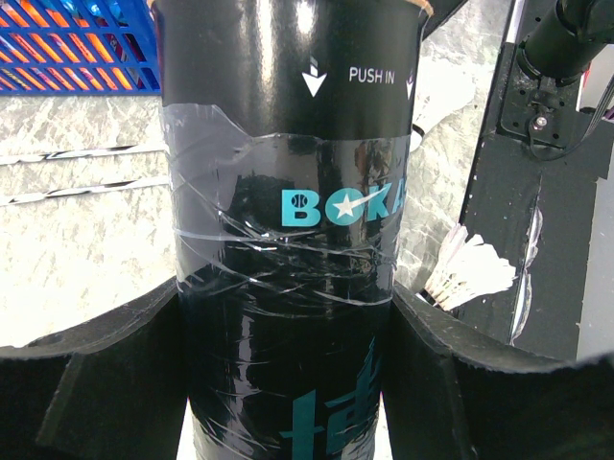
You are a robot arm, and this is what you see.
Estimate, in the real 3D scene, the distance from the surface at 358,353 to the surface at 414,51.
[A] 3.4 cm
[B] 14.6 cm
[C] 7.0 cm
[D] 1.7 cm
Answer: C
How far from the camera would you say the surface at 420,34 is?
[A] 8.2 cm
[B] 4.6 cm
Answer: A
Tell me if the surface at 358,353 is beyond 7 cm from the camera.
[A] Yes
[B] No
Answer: A
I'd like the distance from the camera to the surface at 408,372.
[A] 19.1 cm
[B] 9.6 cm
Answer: B
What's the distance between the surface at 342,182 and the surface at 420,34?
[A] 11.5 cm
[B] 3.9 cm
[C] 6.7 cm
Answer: B
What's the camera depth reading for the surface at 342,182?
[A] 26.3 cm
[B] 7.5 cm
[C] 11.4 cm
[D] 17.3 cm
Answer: B
